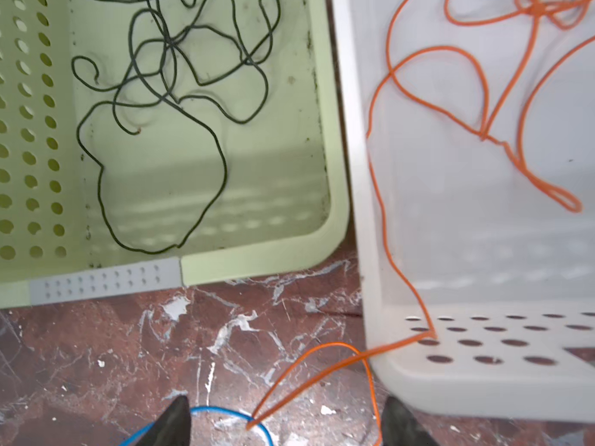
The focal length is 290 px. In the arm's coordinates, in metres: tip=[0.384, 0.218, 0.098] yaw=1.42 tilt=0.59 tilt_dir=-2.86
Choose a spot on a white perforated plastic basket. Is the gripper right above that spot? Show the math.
White perforated plastic basket: at (535, 279)
Where the gripper would land: (324, 341)
Error right in the image ≈ 0.111 m
Error up in the image ≈ 0.037 m
Image right, in the arm's axes = (cos(yaw), sin(yaw)) = (cos(1.42), sin(1.42)) = (0.150, 0.989)
Image up, in the arm's axes = (-sin(yaw), cos(yaw)) = (-0.989, 0.150)
Move = error right × image right + error up × image up = 0.111 × (0.150, 0.989) + 0.037 × (-0.989, 0.150) = (-0.020, 0.115) m
New position = tip + move = (0.384, 0.218) + (-0.020, 0.115) = (0.364, 0.333) m
Distance to move = √((-0.020)² + 0.115²) = 0.117 m
Lined up (within 0.02 m)? 0.117 ≥ 0.02, so no
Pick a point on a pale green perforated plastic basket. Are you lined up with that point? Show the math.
Pale green perforated plastic basket: at (24, 245)
Where the gripper would land: (324, 341)
Error right in the image ≈ -0.182 m
Error up in the image ≈ 0.054 m
Image right, in the arm's axes = (cos(yaw), sin(yaw)) = (cos(1.42), sin(1.42)) = (0.150, 0.989)
Image up, in the arm's axes = (-sin(yaw), cos(yaw)) = (-0.989, 0.150)
Move = error right × image right + error up × image up = -0.182 × (0.150, 0.989) + 0.054 × (-0.989, 0.150) = (-0.081, -0.172) m
New position = tip + move = (0.384, 0.218) + (-0.081, -0.172) = (0.303, 0.046) m
Distance to move = √((-0.081)² + (-0.172)²) = 0.190 m
Lined up (within 0.02 m)? 0.190 ≥ 0.02, so no
